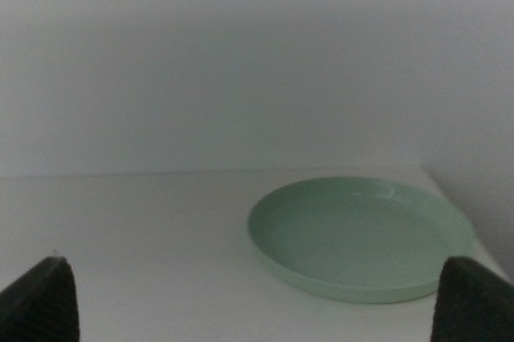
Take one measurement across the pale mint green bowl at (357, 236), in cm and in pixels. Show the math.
True size ≈ 19.0 cm
Edge pixels: (251, 239), (474, 239)
Apparent size = 474 − 251 = 223 px
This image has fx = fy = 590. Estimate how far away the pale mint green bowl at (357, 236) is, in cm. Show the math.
Depth = focal length × true size / apparent size = 590 × 19.0 / 223 = 50.3 cm
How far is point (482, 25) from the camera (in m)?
0.61
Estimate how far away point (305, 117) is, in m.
0.65
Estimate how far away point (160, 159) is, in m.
0.66
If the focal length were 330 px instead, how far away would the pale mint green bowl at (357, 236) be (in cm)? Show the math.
Depth = focal length × true size / apparent size = 330 × 19.0 / 223 = 28.1 cm
